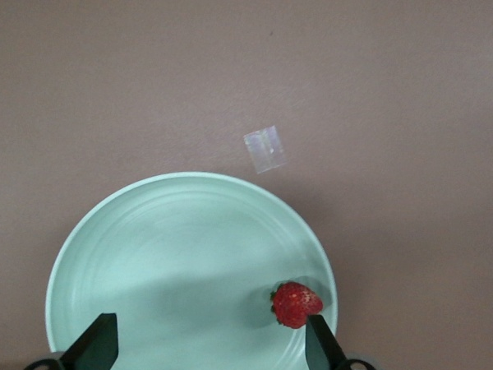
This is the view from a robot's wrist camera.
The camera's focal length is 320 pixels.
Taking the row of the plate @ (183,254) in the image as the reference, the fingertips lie below it.
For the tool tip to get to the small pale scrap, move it 3.3 cm to the right, 9.7 cm up and 7.9 cm forward.
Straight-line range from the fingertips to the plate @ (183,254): 7.8 cm.
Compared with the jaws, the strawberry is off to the right.
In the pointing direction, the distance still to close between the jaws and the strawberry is 4.9 cm.
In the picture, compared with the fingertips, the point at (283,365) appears lower.
